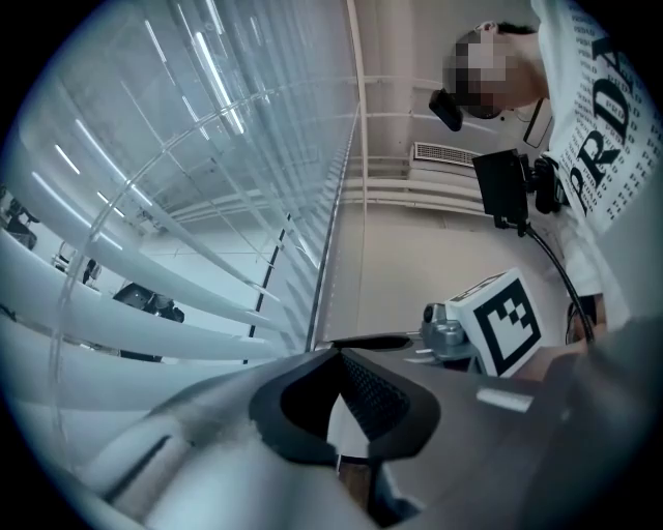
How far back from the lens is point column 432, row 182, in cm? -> Approximately 136.8cm.
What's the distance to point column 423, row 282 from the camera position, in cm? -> Approximately 138.9cm.
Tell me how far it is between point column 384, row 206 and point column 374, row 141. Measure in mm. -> Approximately 799mm.
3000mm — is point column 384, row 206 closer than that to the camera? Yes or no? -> Yes.
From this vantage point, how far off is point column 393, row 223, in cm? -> Approximately 175.3cm.
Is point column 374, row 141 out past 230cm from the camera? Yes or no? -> No.
